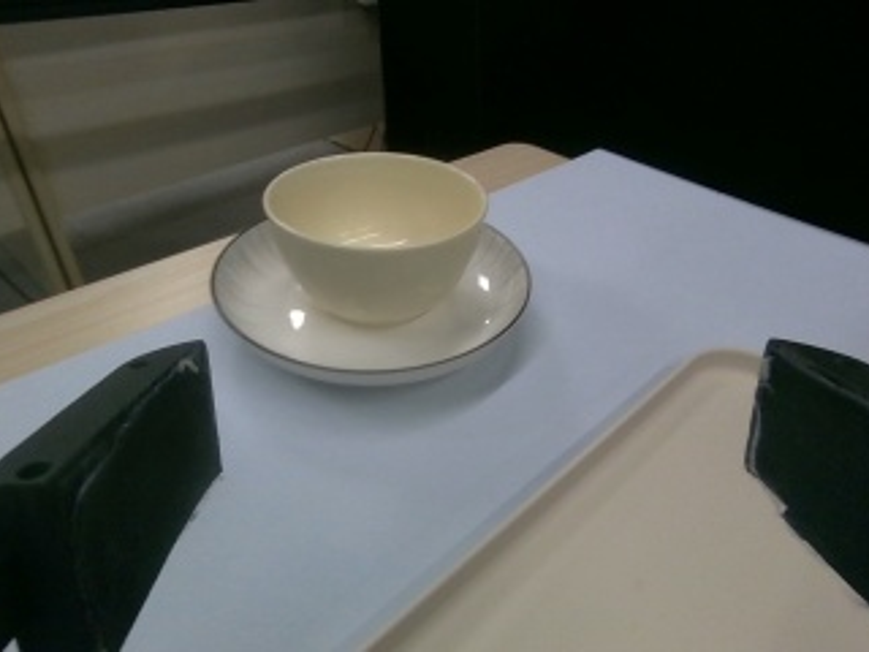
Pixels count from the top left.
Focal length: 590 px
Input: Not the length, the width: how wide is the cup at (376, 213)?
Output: Looks like 10cm.
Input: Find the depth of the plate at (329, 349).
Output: About 32cm.
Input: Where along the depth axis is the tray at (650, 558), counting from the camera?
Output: I'd estimate 23cm.
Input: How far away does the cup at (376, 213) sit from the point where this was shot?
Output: 37cm from the camera.
